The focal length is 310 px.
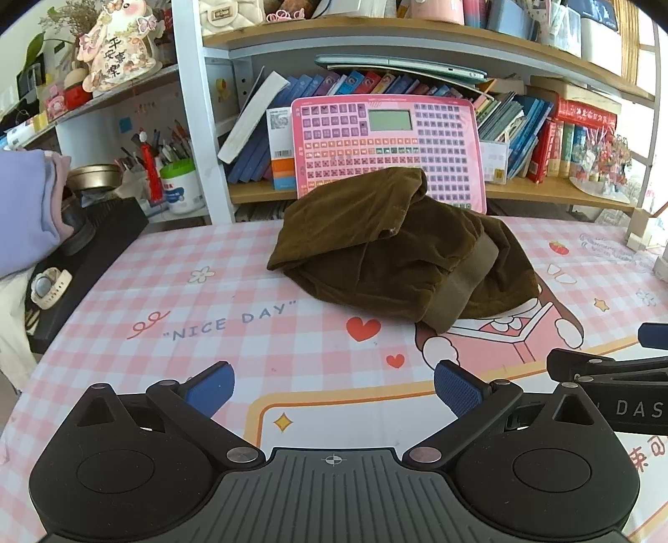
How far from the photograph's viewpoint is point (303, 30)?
1.154 ft

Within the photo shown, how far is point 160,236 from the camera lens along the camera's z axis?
0.510 meters

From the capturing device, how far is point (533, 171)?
0.527 metres

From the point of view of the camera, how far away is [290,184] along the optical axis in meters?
0.502

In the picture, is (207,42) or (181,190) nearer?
(207,42)

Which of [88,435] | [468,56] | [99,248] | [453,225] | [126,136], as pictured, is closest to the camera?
[88,435]

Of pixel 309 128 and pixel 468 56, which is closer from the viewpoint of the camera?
pixel 309 128

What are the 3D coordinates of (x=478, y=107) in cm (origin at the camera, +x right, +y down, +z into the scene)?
(26.5, -33.5, 46.3)

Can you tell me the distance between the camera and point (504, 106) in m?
0.453

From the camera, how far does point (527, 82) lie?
50.9cm

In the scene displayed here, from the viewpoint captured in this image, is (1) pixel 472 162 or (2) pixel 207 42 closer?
(2) pixel 207 42

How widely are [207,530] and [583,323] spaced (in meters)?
0.393

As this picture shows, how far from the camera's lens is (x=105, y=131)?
0.594 m

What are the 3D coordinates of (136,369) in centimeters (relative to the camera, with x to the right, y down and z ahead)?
(-20.6, 8.4, 27.0)

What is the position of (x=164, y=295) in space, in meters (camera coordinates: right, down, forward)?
(-0.223, 0.010, 0.366)

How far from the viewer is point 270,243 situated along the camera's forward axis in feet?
1.476

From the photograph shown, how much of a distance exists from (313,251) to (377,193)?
93 mm

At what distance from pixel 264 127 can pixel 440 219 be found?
14.17 inches

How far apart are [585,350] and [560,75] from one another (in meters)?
0.573

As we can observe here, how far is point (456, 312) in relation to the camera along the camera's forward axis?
0.278 meters

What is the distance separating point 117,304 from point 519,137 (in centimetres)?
75.4

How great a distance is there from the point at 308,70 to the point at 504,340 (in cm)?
65.1

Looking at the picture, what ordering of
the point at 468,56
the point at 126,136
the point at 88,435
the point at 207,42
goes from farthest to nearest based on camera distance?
the point at 126,136, the point at 468,56, the point at 207,42, the point at 88,435
